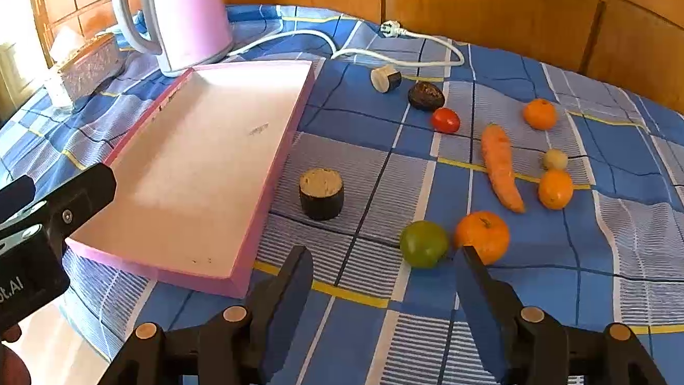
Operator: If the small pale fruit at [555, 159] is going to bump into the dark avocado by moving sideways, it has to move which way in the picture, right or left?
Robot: Left.
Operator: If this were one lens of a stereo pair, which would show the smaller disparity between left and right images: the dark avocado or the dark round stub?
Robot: The dark avocado.
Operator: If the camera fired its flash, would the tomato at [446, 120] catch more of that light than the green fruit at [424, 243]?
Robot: No.
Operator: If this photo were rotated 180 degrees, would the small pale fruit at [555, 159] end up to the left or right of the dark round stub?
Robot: Left.
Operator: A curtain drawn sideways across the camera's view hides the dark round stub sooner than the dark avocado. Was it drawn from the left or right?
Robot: Left.
